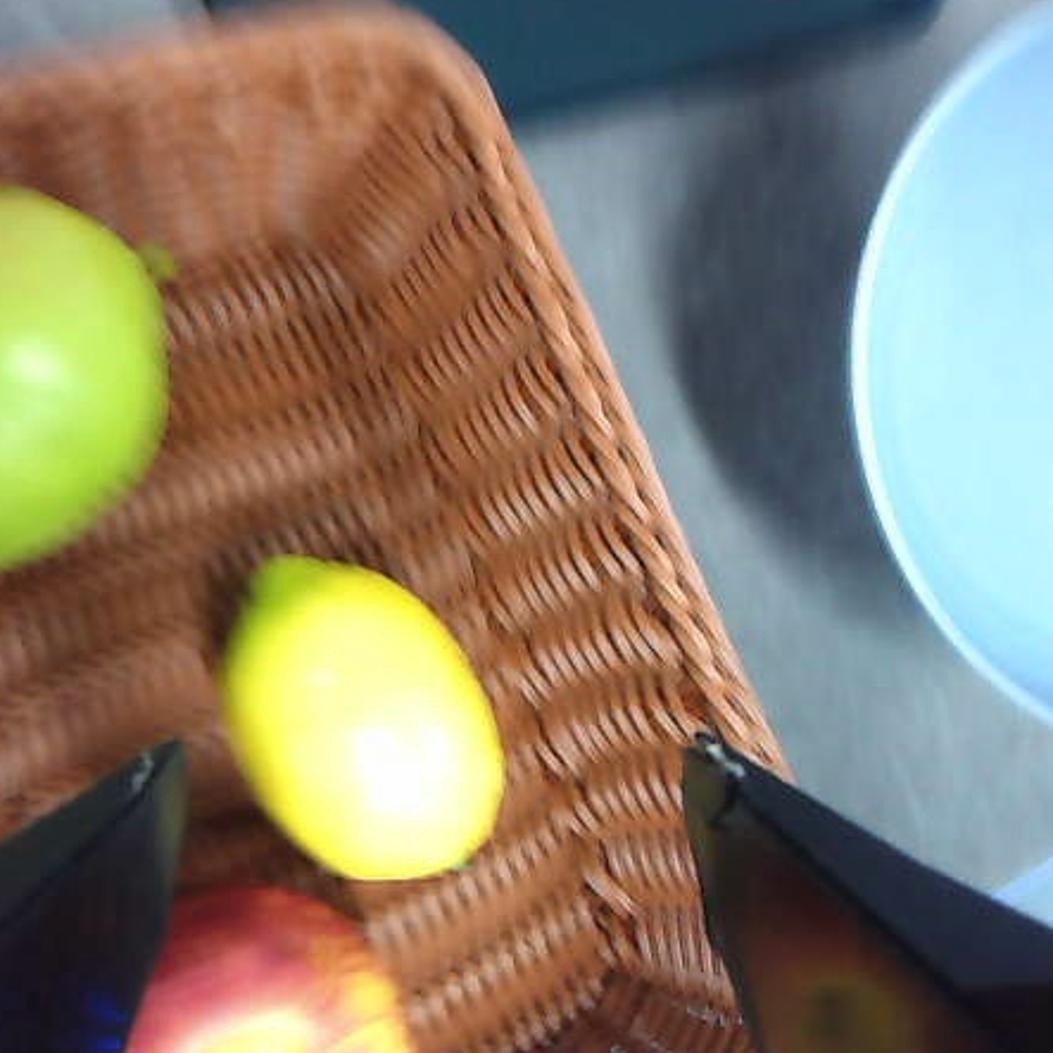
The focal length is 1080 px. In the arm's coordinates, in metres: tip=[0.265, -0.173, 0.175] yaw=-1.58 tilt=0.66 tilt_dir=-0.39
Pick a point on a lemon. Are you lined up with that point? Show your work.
Lemon: pixel (362, 719)
Going straight down, the gripper lands at: (304, 800)
Error right in the picture ≈ 0.011 m
Error up in the picture ≈ 0.017 m
Picture right, in the arm's axes = (cos(yaw), sin(yaw)) = (cos(-1.58), sin(-1.58)) = (-0.009, -1.000)
Picture up, in the arm's axes = (-sin(yaw), cos(yaw)) = (1.000, -0.009)
Move = error right × picture right + error up × picture up = 0.011 × (-0.009, -1.000) + 0.017 × (1.000, -0.009) = (0.017, -0.011) m
Goal = tip + move = (0.265, -0.173) + (0.017, -0.011) = (0.282, -0.184) m
Length of the move = √(0.017² + (-0.011)²) = 0.02025 m
Lined up (within 0.02 m)? 0.02025 ≥ 0.02, so no
